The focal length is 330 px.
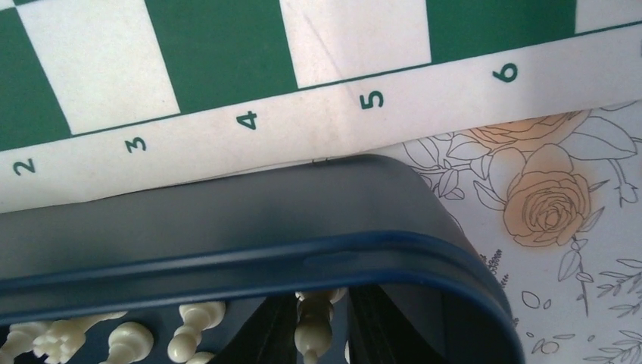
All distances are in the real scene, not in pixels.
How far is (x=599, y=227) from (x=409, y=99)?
7.5cm

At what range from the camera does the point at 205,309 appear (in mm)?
111

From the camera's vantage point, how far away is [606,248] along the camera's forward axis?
104 mm

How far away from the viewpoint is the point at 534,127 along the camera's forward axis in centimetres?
9.4

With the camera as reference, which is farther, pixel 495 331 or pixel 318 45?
pixel 318 45

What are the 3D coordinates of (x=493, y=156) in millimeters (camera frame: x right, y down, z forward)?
(51, -8, 97)

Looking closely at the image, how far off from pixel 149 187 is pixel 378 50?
0.271 feet

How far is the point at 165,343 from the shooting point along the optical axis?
12.6cm

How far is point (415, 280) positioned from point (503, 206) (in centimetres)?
7.3

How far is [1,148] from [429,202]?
13.2cm

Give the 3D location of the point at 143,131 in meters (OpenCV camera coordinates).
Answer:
(-0.055, -0.016, 0.099)

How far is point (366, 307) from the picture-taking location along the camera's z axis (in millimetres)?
77

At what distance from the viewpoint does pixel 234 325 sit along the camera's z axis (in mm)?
121

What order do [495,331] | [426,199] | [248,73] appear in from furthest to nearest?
[248,73] → [426,199] → [495,331]

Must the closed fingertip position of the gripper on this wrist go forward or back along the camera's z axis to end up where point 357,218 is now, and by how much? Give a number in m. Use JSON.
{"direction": "back", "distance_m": 0.039}

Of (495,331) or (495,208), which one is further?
(495,208)

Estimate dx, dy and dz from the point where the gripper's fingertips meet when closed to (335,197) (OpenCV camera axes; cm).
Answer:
(0.1, -3.1, -2.6)

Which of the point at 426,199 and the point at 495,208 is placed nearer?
the point at 426,199

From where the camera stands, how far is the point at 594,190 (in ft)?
0.32

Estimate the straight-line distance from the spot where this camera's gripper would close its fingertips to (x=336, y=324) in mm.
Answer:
29

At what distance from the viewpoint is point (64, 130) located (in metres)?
0.10

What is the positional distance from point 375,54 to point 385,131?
2.1 centimetres

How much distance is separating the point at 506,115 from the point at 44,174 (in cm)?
14.5

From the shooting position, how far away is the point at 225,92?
0.09m

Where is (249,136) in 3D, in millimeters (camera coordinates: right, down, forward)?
(-22, -15, 98)

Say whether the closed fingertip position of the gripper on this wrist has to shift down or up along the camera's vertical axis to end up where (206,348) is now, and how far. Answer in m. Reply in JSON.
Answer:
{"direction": "down", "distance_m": 0.030}

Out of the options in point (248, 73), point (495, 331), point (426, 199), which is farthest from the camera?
point (248, 73)
